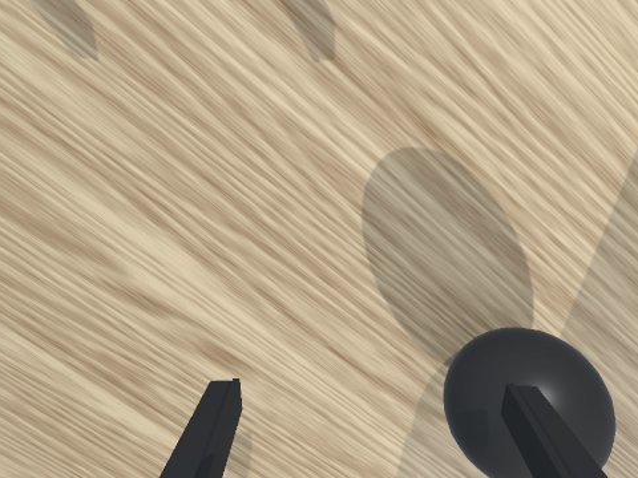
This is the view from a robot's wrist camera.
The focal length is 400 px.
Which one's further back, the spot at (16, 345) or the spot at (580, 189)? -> spot at (16, 345)
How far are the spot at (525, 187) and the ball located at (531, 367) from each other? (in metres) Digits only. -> 0.077
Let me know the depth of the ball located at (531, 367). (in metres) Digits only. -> 0.152
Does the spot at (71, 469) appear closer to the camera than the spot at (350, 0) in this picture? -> nope
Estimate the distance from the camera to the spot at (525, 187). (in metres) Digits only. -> 0.178
